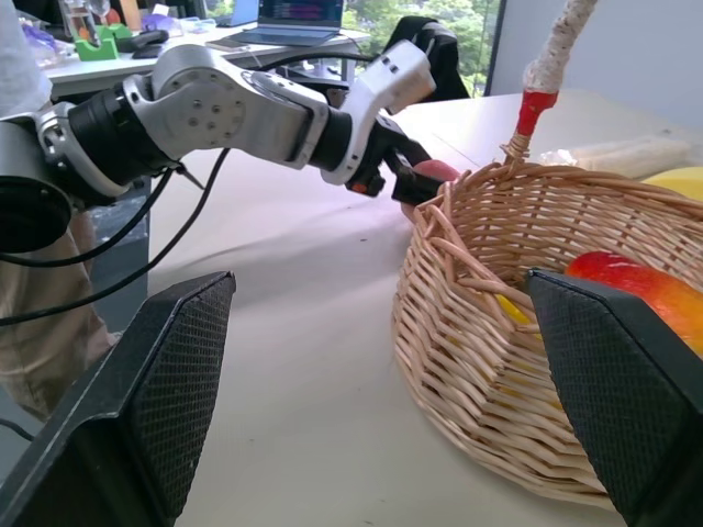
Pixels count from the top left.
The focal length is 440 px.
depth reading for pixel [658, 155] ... 50.3 centimeters.
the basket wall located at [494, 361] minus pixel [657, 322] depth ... 11.5 centimeters.
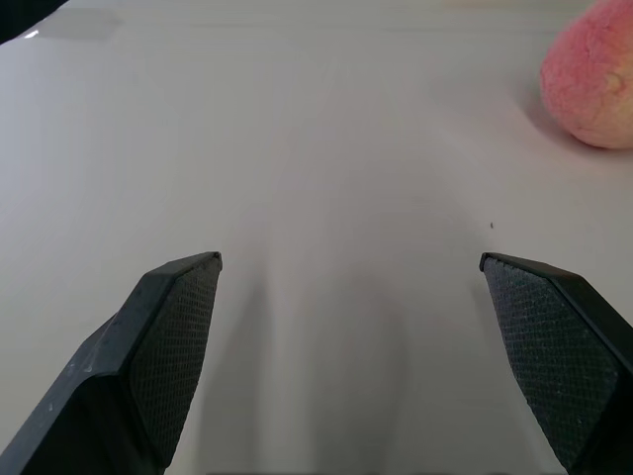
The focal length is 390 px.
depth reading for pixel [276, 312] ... 12.4 centimeters.
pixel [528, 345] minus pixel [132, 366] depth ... 2.2 centimeters.
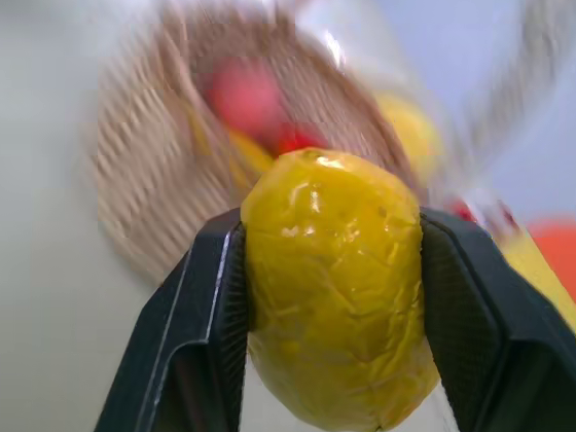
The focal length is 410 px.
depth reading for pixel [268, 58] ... 30.1 centimeters.
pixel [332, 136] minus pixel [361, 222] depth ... 25.7 centimeters.
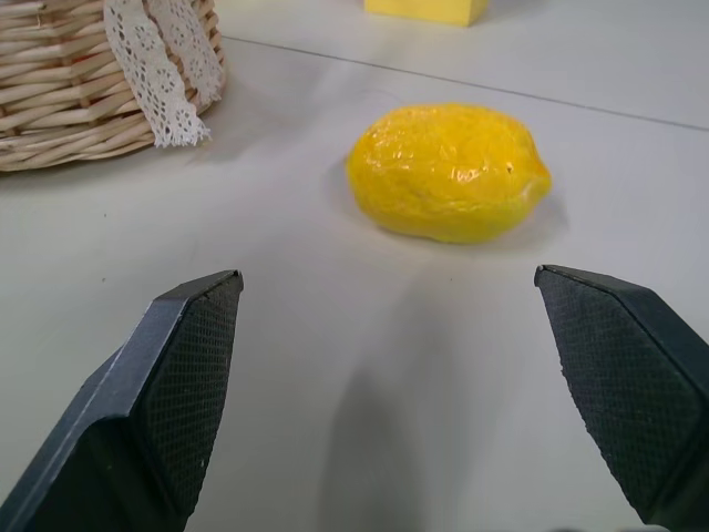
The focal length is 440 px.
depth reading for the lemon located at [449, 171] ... 15.5 centimeters.
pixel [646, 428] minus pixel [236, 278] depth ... -3.4 centimeters.
